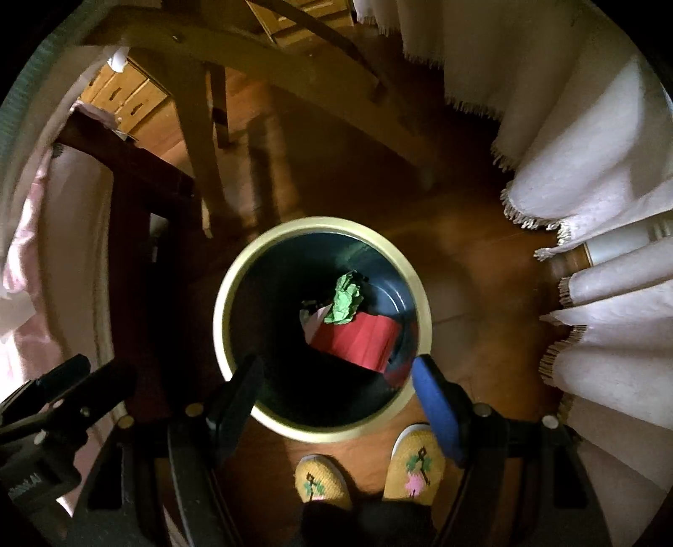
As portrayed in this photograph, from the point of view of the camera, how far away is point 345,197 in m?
0.52

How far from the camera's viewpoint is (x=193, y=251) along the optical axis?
2.038 ft

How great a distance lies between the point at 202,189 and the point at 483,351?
560 mm

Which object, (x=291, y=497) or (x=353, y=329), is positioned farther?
(x=291, y=497)

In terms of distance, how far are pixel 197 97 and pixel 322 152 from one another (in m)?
0.40

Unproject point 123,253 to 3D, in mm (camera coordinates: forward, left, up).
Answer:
(404, 459, 74)

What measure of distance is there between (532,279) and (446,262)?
184 mm

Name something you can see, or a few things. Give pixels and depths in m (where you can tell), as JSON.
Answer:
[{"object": "fringed white tablecloth", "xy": [589, 189]}, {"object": "crumpled green paper", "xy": [346, 303], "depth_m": 0.418}]

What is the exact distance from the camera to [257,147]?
0.61 metres

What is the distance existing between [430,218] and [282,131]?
45.8 centimetres

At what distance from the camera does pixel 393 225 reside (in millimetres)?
486

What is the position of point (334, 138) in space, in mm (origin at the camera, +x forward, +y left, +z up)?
(548, 7, 365)

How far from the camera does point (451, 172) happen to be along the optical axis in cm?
45.7

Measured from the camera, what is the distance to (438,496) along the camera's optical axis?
1.246 ft

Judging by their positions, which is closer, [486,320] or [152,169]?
[486,320]

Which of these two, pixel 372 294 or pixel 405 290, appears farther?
pixel 372 294

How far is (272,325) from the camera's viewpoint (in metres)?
0.38

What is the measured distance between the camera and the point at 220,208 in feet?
1.35
